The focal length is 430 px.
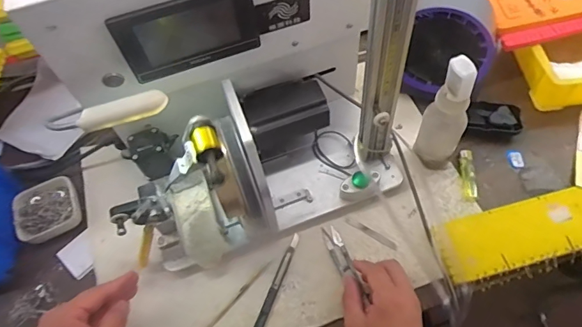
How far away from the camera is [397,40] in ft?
1.42

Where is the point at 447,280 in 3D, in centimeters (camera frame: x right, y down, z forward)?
(20.0, 14.9, 55.0)

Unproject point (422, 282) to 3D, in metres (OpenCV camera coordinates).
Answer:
(0.170, 0.153, 0.556)

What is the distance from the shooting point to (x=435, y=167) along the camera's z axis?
0.63 meters

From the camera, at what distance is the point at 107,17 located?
1.292 ft

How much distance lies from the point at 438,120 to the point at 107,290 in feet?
1.48

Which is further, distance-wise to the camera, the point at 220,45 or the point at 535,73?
the point at 535,73

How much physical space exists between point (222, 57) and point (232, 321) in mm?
324

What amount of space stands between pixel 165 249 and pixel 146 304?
0.07m

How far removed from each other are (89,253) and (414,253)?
440mm

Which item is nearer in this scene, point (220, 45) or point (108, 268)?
point (220, 45)

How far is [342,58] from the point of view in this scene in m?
0.61

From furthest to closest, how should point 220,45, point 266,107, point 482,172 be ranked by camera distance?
point 482,172
point 266,107
point 220,45

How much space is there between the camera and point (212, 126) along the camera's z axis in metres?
0.45

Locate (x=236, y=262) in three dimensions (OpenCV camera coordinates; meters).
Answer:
(-0.073, 0.132, 0.581)

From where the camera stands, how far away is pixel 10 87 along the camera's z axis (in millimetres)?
737

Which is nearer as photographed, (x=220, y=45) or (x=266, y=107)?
(x=220, y=45)

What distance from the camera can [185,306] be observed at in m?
0.56

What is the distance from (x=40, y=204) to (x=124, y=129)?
18.4 centimetres

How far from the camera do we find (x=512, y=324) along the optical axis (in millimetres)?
1116

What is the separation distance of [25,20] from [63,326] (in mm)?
286

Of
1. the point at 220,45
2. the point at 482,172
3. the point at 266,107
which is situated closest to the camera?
the point at 220,45

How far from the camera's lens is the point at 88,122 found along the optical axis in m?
0.40
